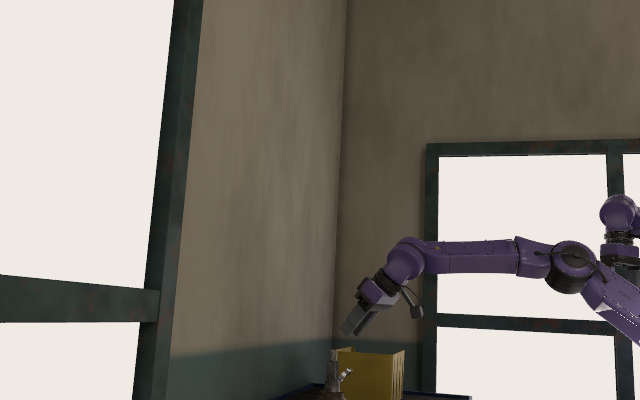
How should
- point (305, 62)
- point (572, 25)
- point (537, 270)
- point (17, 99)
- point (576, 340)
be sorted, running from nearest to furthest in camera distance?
point (17, 99) → point (537, 270) → point (305, 62) → point (576, 340) → point (572, 25)

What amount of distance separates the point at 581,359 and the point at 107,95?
161.5 cm

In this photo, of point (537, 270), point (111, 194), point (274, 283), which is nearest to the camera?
point (111, 194)

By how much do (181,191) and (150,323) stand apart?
7.71 inches

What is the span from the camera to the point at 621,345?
5.717ft

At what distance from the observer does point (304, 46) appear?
1664 mm

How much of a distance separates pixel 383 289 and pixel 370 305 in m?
0.045

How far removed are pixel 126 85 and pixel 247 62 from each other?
0.488 metres

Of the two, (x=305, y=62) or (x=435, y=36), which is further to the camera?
(x=435, y=36)

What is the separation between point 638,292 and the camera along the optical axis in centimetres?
115.9

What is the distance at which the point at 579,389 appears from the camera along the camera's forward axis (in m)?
1.772

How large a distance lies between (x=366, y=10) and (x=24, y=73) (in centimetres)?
177.1

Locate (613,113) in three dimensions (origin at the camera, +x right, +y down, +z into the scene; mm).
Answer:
(959, -283, 1916)

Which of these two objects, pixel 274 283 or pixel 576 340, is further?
pixel 576 340

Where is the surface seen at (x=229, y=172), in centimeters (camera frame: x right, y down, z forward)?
(-17.7, -5.4, 114.7)

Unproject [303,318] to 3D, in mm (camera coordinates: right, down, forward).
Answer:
(-47, 335, 1657)

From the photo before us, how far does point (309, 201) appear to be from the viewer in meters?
1.718

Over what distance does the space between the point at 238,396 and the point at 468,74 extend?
4.562ft

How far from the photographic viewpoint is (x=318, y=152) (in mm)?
1819

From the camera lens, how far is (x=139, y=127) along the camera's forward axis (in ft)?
2.668

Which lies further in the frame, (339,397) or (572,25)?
(572,25)

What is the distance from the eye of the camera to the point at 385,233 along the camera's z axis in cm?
202.2

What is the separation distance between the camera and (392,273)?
49.43 inches
